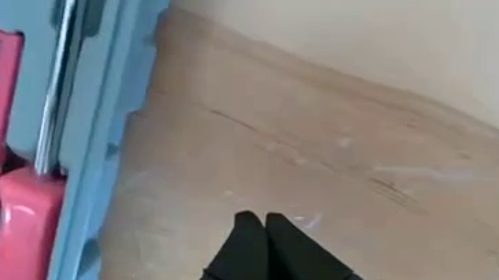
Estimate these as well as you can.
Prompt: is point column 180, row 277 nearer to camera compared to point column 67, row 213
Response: no

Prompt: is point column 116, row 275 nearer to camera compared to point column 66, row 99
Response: no

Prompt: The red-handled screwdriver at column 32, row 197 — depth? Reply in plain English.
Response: Looking through the camera, the red-handled screwdriver at column 32, row 197 is about 10.7 centimetres away.

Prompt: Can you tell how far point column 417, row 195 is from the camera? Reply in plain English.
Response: Measured from the camera, point column 417, row 195 is 11.4 centimetres away.

